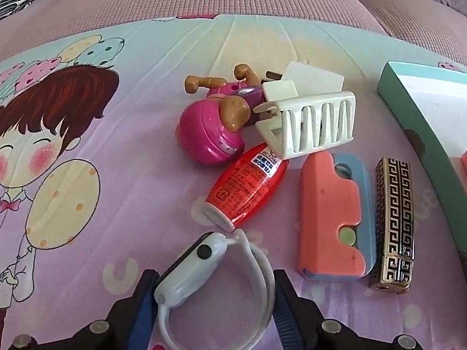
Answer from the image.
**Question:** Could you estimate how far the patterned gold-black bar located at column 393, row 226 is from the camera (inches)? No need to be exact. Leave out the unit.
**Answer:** 5

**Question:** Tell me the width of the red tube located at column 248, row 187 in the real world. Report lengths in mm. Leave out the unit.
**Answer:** 27

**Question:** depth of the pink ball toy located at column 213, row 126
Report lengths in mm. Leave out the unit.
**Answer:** 132

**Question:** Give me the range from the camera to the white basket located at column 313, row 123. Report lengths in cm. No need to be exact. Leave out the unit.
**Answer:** 12

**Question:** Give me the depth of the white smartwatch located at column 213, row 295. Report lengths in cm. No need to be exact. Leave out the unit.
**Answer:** 13

